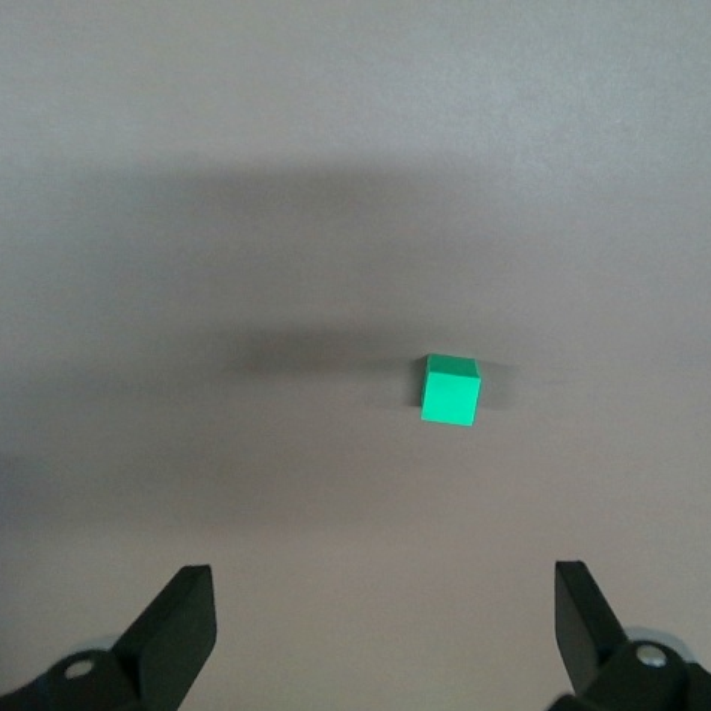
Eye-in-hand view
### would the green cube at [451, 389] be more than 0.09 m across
No

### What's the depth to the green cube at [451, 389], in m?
Roughly 0.387 m.

